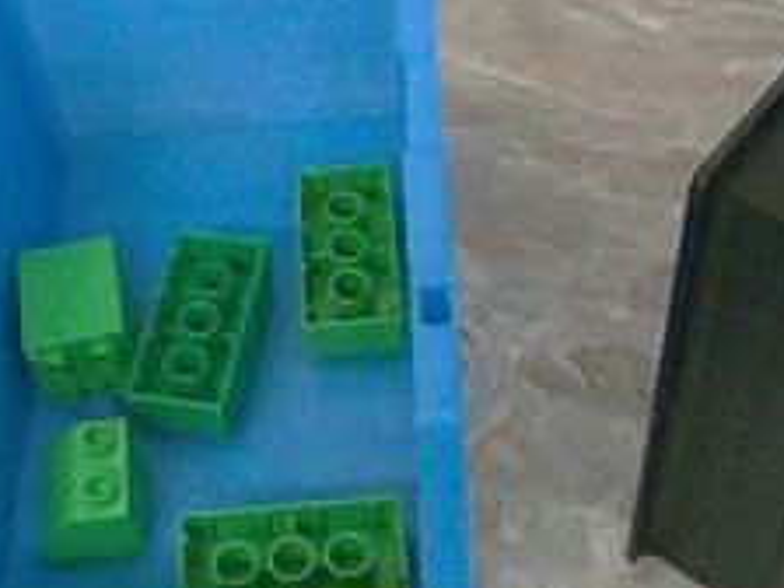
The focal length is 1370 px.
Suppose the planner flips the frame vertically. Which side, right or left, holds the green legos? left
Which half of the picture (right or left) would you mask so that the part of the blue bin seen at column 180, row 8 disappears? left
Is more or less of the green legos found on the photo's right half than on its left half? less
